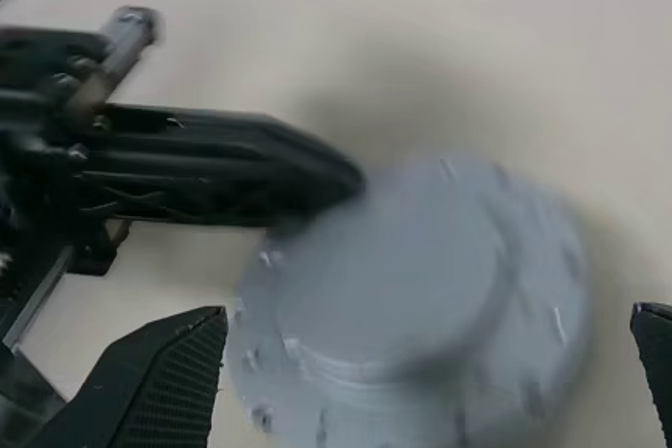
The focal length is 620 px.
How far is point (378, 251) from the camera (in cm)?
15.9
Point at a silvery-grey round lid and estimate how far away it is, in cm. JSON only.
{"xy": [408, 336], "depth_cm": 14.0}
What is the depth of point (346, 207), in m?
0.166
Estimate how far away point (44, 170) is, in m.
0.151
